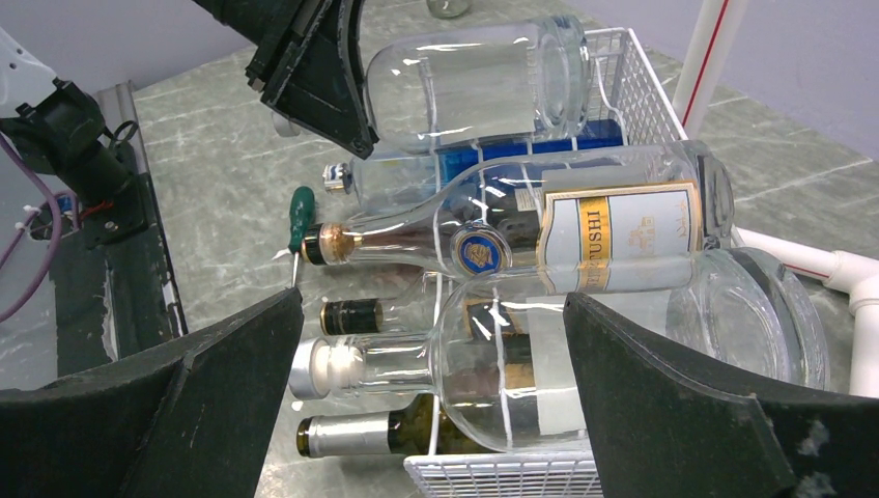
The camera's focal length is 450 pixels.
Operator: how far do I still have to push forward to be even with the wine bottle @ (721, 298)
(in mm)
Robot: ~32 mm
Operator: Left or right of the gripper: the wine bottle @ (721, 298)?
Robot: right
